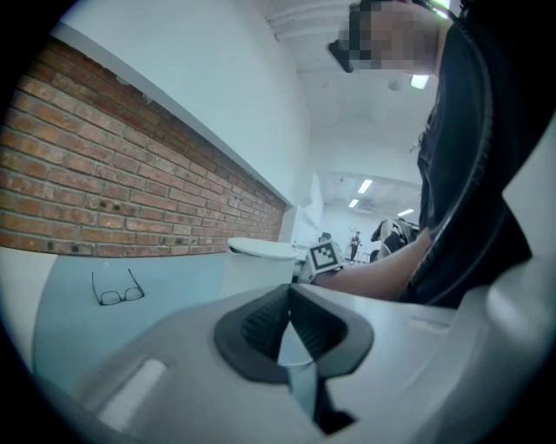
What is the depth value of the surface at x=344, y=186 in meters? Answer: 4.036 meters
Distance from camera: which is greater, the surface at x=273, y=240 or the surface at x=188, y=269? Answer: The surface at x=273, y=240
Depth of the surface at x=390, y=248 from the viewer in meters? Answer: 0.632 meters
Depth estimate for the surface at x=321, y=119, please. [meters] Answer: 1.902 meters
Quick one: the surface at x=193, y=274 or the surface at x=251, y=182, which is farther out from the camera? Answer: The surface at x=251, y=182
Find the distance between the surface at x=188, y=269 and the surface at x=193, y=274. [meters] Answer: 0.060 meters
